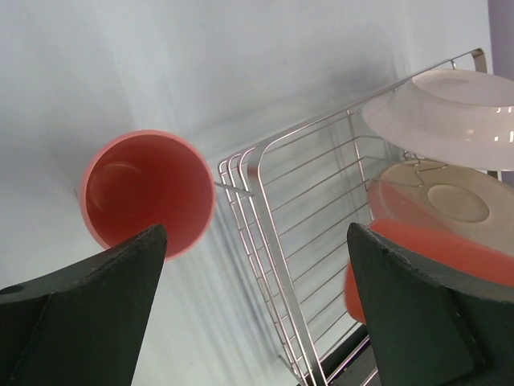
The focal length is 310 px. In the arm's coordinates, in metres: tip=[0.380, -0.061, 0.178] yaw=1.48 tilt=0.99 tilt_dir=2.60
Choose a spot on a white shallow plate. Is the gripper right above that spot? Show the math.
White shallow plate: at (446, 116)
Spot straight below the gripper: (198, 220)
Error right in the image ≈ 0.247 m
Error up in the image ≈ 0.091 m
Image right, in the arm's axes = (cos(yaw), sin(yaw)) = (cos(1.48), sin(1.48)) = (0.091, 0.996)
Image up, in the arm's axes = (-sin(yaw), cos(yaw)) = (-0.996, 0.091)
Move = error right × image right + error up × image up = 0.247 × (0.091, 0.996) + 0.091 × (-0.996, 0.091) = (-0.068, 0.254) m
New position = tip + move = (0.380, -0.061) + (-0.068, 0.254) = (0.312, 0.193) m
Distance to move = √((-0.068)² + 0.254²) = 0.263 m
Lined up (within 0.02 m)? 0.263 ≥ 0.02, so no
